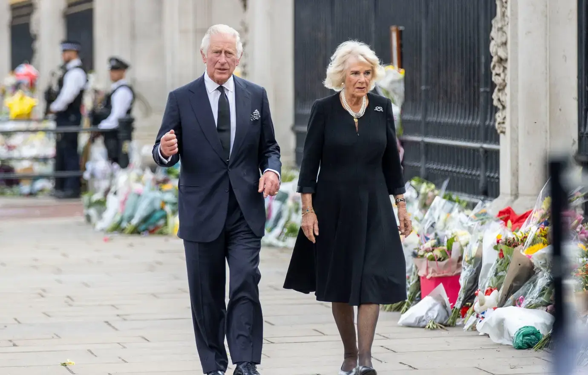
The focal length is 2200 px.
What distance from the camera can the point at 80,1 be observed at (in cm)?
5341

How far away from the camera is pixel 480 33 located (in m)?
18.2

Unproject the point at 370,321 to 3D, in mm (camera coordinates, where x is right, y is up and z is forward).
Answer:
(370, -645, 10586)

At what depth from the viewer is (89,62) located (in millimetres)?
54031

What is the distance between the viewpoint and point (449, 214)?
1542cm

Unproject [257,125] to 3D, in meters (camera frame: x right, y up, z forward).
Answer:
(-0.18, 0.30, 10.60)

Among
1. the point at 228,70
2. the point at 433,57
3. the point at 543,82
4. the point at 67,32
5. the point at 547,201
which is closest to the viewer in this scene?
the point at 228,70

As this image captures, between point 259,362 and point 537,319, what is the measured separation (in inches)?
91.4

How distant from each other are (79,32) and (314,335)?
137ft

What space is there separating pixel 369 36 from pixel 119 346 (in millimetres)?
11424

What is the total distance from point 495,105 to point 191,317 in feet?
11.2

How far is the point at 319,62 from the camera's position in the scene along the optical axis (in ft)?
90.4

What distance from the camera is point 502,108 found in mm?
16641

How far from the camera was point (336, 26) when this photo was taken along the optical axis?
26156mm

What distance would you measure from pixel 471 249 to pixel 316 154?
3.09 meters

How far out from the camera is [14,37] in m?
70.1

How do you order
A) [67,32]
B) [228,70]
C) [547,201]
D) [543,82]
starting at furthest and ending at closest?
[67,32] > [543,82] > [547,201] > [228,70]

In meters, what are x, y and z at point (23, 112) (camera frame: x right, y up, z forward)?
(-5.03, 1.40, 40.84)

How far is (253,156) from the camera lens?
10602 mm

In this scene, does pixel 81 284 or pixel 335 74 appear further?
pixel 81 284

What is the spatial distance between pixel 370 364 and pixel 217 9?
1040 inches

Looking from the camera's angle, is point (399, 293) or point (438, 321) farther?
point (438, 321)

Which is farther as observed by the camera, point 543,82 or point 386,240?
point 543,82
